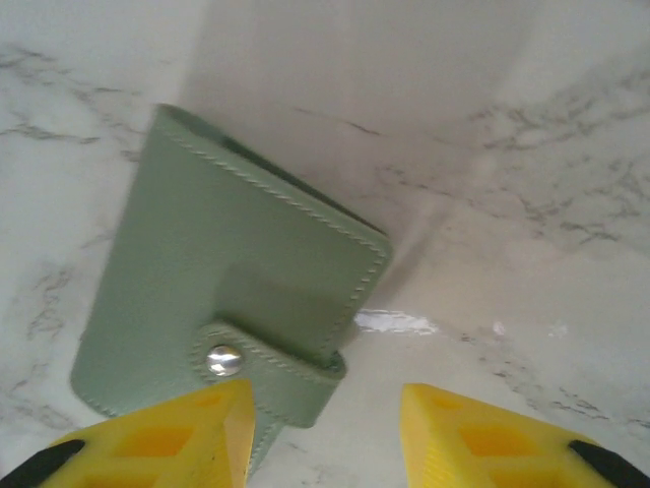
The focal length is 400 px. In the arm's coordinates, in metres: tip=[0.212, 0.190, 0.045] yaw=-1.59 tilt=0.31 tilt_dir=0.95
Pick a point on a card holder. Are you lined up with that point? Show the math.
Card holder: at (229, 275)
Where the gripper would land: (356, 333)
Gap right in the picture ≈ -0.031 m
Gap up in the picture ≈ 0.024 m
Picture right, in the arm's axes = (cos(yaw), sin(yaw)) = (cos(-1.59), sin(-1.59)) = (-0.019, -1.000)
Picture up, in the arm's axes = (-sin(yaw), cos(yaw)) = (1.000, -0.019)
Move = gap right · picture right + gap up · picture up = -0.031 · (-0.019, -1.000) + 0.024 · (1.000, -0.019) = (0.025, 0.031) m
Target = tip + move = (0.212, 0.190) + (0.025, 0.031) = (0.237, 0.221) m
Distance to move = √(0.025² + 0.031²) = 0.040 m
Lined up (within 0.02 m)? 0.040 ≥ 0.02, so no
